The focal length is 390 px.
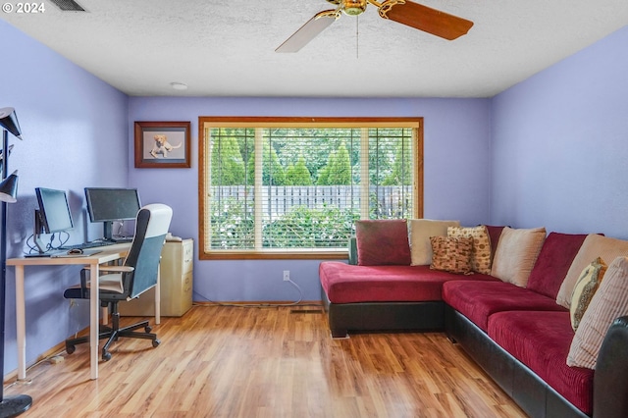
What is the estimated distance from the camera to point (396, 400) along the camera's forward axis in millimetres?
2328

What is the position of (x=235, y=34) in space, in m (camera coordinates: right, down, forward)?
(-0.59, -1.29, 2.92)

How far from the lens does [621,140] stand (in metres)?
2.79

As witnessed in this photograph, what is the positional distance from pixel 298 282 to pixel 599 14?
3.59m

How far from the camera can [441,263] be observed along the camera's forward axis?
12.7 ft

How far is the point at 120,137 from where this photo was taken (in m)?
4.38

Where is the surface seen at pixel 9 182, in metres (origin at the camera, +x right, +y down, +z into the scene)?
(-1.73, -0.15, 2.23)

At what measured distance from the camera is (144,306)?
4121 mm

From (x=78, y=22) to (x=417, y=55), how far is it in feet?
8.43

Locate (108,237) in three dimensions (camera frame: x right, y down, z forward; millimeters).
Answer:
(-1937, 273, 3705)

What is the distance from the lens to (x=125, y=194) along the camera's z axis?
13.1 ft

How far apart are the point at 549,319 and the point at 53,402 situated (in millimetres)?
2989

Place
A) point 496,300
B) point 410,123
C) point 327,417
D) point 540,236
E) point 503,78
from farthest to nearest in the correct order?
point 410,123 > point 503,78 > point 540,236 > point 496,300 > point 327,417

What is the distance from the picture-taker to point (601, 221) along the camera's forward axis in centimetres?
297

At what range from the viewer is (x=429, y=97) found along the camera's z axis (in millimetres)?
4684

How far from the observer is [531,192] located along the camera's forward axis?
3.89m

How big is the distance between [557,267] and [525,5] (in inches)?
73.1

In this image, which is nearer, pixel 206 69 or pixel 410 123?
pixel 206 69

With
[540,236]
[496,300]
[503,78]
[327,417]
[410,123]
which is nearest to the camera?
[327,417]

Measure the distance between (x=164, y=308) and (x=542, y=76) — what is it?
4.39m

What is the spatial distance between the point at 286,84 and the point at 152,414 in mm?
3200

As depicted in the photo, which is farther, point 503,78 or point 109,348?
point 503,78

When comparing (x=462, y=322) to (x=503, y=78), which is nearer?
(x=462, y=322)
